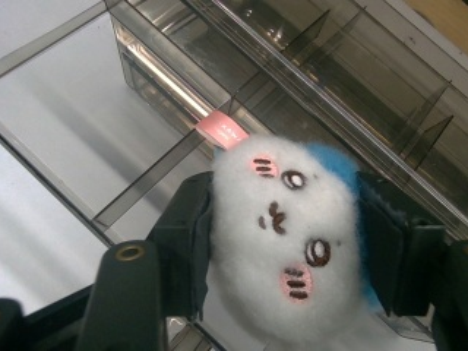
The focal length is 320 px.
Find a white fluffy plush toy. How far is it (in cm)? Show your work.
Pixel: (284, 239)
Endpoints: (212, 244), (359, 239)
Size in the image = √((359 − 212)² + (244 − 239)²) = 147 px
Physical size ≈ 3.8 cm
Depth = focal length × physical size / size in the image = 320 × 3.8 / 147 = 8.3 cm
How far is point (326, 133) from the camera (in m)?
0.100
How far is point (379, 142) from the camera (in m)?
0.101
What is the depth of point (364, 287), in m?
0.083
